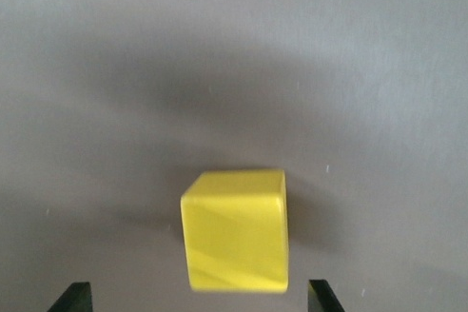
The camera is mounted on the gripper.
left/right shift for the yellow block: 15 mm to the right
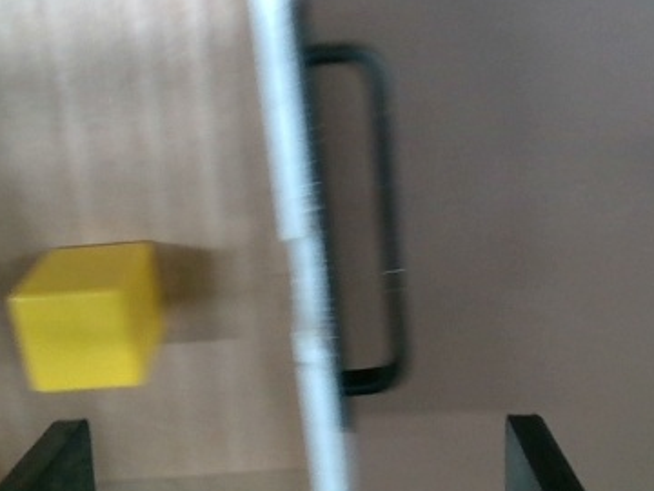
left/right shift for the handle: 19 mm to the right
